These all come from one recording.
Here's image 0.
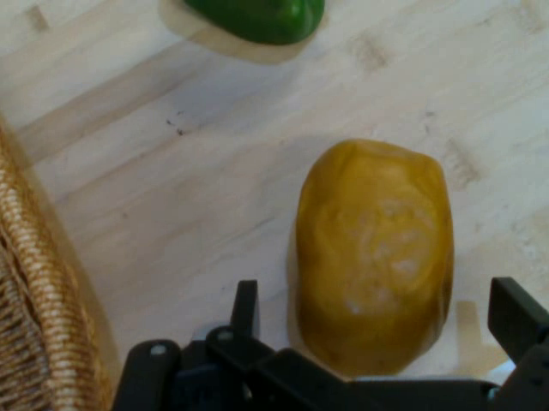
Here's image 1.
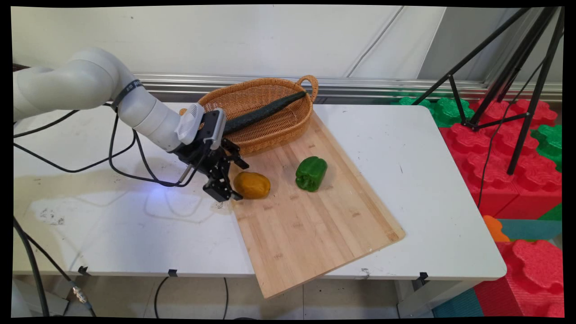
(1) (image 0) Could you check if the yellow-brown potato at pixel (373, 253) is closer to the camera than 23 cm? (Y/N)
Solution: Y
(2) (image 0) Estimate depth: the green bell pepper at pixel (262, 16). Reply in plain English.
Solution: 24.7 cm from the camera.
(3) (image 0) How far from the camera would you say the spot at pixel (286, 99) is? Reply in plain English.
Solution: Depth: 25.9 cm.
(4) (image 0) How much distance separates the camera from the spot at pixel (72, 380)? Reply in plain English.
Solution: It's 15.6 cm away.
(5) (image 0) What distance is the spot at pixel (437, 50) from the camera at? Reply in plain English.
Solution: Estimated at 25.5 cm.
